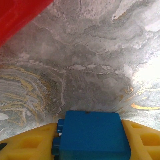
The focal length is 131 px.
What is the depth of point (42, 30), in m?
0.073
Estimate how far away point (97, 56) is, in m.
0.080
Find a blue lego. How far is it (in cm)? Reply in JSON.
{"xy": [92, 135], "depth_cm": 7.5}
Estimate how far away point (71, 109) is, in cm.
9.6
